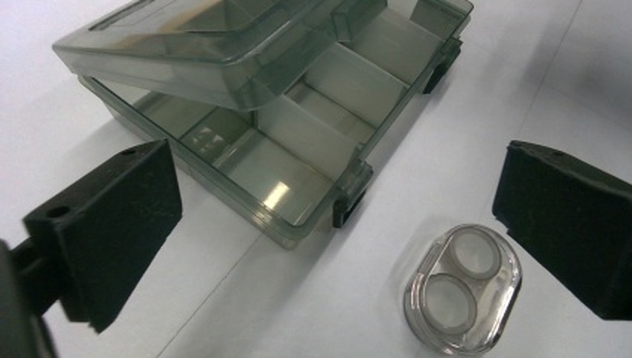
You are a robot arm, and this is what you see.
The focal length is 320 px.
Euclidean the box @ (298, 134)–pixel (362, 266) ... 0.074 meters.
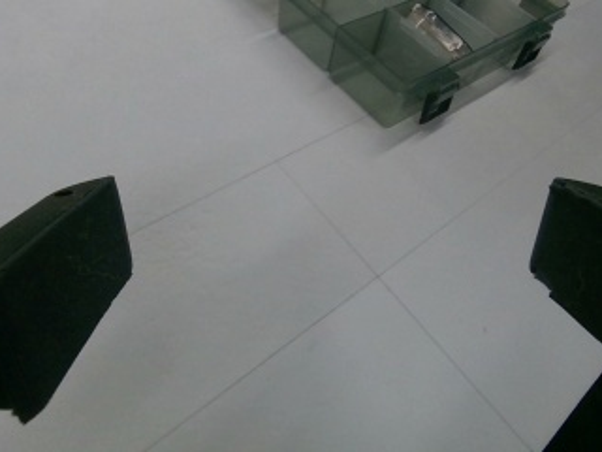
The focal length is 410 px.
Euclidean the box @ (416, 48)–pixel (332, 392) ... 0.229 meters.
